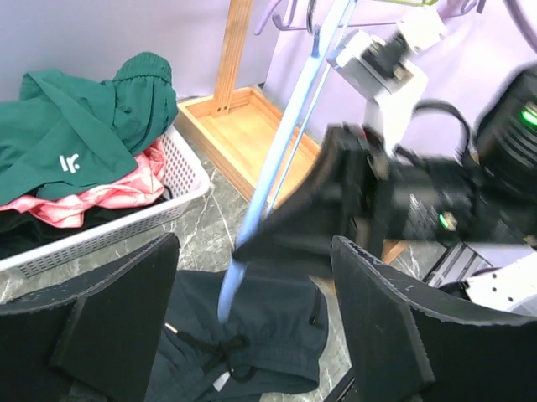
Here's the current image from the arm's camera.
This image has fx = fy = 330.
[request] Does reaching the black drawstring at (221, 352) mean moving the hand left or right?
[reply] left
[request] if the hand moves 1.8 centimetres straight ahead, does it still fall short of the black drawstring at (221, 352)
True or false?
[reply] True.
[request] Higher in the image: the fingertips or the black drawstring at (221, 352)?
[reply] The fingertips.
